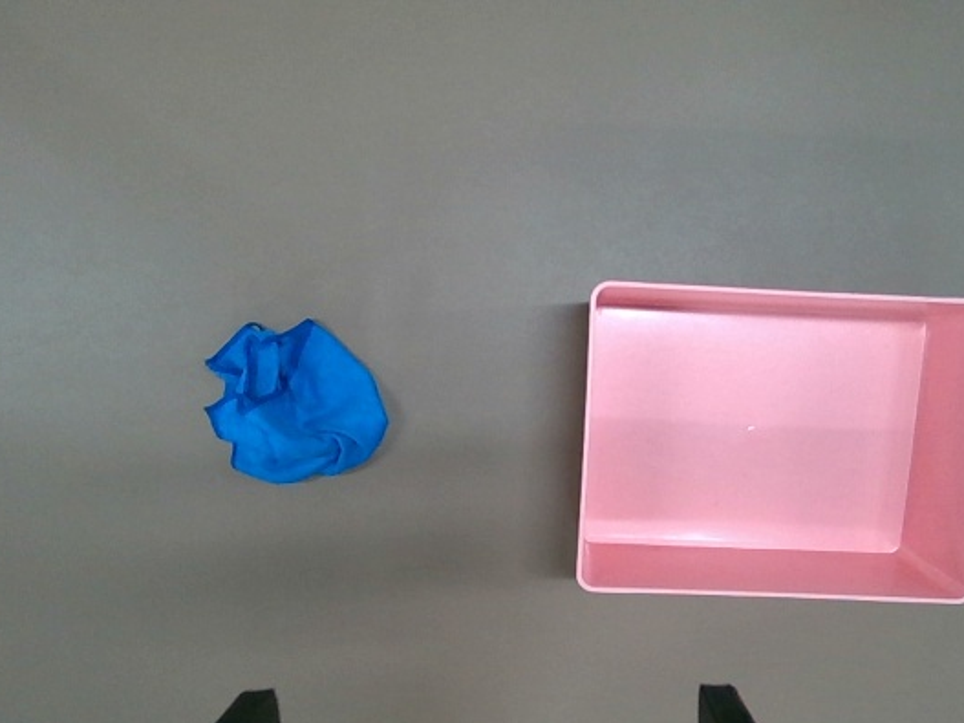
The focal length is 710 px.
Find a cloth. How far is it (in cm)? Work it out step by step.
Location: (299, 412)
Opposite edges: (207, 409), (380, 393)
Apparent span = sqrt((380 - 207)^2 + (409 - 393)^2) = 174 px
Real span ≈ 15.1 cm
Distance = focal length * real span / apparent span = 710 * 15.1 / 174 = 61.6 cm
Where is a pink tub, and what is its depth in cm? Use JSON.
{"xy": [791, 443], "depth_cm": 64.2}
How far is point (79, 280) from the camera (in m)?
0.622
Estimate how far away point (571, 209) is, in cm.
61.2
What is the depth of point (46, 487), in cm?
65.2
